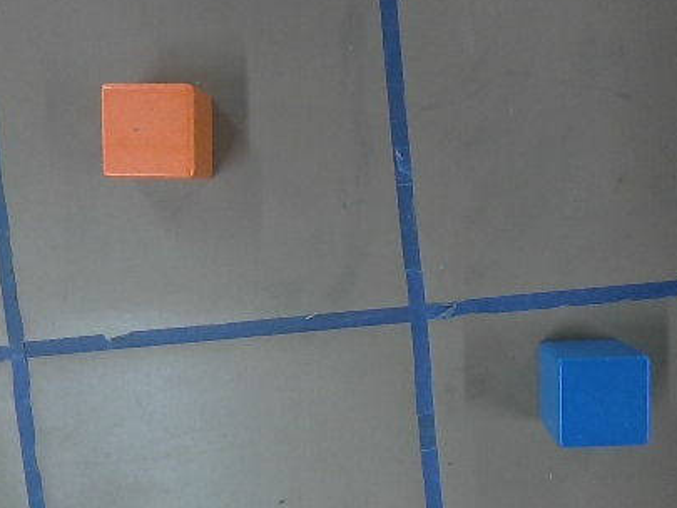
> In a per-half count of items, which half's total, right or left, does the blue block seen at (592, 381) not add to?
Left
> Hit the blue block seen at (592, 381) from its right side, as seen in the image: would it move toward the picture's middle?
Yes
